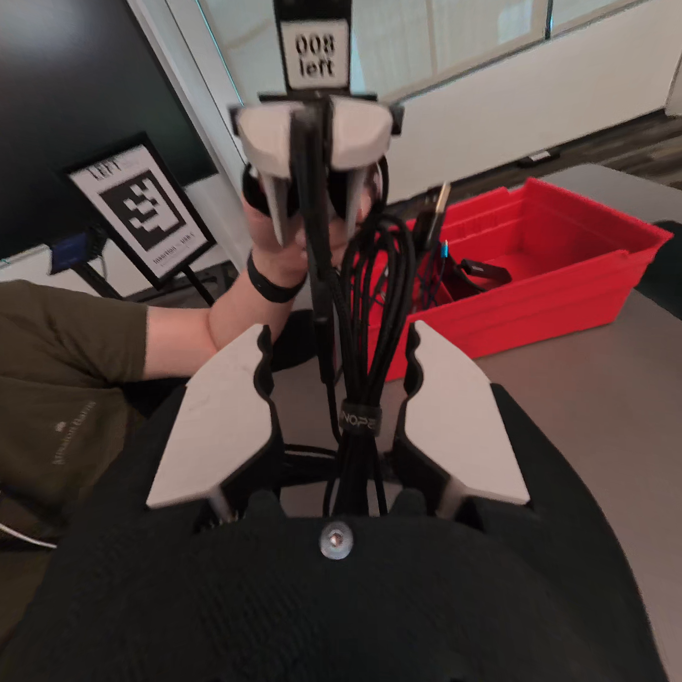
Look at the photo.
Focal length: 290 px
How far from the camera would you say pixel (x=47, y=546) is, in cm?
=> 26.4 cm from the camera.
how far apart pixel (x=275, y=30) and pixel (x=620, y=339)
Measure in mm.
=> My estimate is 2891 mm.
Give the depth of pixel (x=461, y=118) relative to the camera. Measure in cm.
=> Somewhere near 230.7 cm.
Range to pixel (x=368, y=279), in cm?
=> About 13.1 cm.
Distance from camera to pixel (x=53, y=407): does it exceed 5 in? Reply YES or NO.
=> YES
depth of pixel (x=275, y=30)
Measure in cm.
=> Estimated at 202.1 cm.
